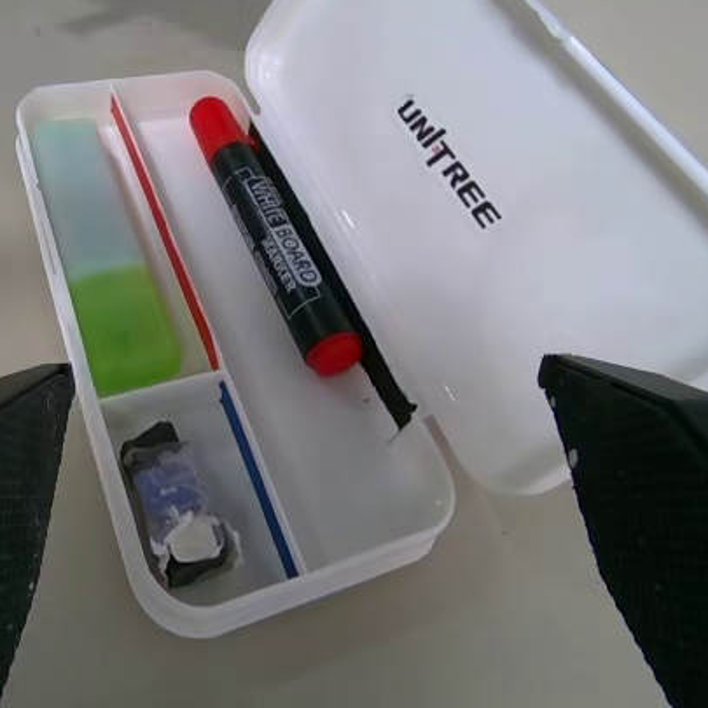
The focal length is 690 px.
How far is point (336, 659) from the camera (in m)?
0.171
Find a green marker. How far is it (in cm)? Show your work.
Pixel: (130, 340)
Edge pixels: (62, 262), (136, 242)
Apparent span = sqrt((136 - 62)^2 + (262 - 242)^2) = 77 px
Real span: about 2.4 cm
Distance = focal length * real span / apparent span = 690 * 2.4 / 77 = 21.5 cm
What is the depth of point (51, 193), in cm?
23.7
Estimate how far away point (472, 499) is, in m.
0.199
